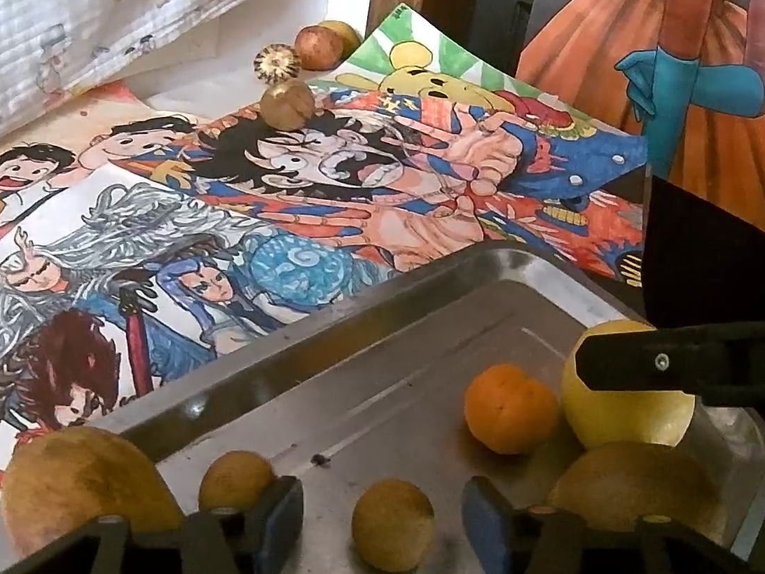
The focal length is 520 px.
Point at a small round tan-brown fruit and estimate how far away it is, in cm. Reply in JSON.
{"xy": [393, 524], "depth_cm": 14.6}
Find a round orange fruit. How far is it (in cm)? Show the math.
Location: (508, 408)
Endpoints: (469, 383), (548, 438)
Apparent size = sqrt((548 - 469)^2 + (438 - 383)^2) = 96 px
Real size: about 3.7 cm
Distance from the camera = focal length * real size / apparent size = 520 * 3.7 / 96 = 20.0 cm
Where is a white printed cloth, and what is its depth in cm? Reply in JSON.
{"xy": [29, 16], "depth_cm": 26.1}
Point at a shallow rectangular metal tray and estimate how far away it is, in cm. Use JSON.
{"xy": [414, 310], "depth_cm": 24.7}
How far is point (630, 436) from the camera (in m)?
0.178
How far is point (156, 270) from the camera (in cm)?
24.6
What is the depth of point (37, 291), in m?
0.227
